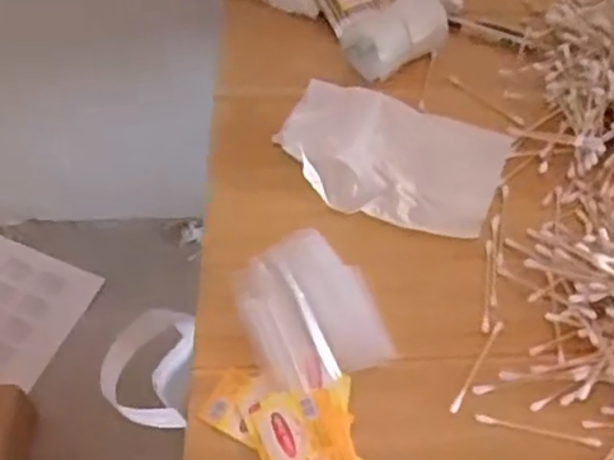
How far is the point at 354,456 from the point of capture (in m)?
0.469

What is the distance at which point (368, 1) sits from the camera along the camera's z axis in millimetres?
678

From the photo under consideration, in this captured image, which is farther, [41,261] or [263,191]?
[41,261]

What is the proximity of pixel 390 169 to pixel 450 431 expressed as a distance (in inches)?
8.10

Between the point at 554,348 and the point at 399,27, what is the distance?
11.23 inches

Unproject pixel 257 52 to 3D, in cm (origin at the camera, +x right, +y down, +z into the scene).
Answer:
(-4.2, -15.2, 66.1)

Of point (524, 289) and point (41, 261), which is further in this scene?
point (41, 261)

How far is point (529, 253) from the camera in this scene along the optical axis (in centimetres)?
55.0

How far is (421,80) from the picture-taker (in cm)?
66.3

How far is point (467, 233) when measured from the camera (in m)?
0.567

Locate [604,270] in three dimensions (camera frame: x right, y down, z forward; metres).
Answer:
(0.193, 0.026, 0.507)

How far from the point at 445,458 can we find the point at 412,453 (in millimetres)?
20

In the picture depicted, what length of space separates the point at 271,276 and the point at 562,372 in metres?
0.201

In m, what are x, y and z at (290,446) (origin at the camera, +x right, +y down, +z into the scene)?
(-0.010, 0.132, 0.471)

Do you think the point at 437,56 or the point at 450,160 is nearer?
the point at 450,160

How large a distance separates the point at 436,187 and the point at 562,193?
0.094 metres

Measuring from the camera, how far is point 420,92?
0.657m

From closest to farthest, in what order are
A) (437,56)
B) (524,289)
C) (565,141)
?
(524,289)
(565,141)
(437,56)

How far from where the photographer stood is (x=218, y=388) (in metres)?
0.497

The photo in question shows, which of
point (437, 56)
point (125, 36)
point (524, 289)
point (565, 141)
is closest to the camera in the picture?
point (524, 289)

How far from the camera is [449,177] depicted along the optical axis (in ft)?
1.949

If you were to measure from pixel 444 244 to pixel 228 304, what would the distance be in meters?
0.163

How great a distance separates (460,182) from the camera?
1.938 ft
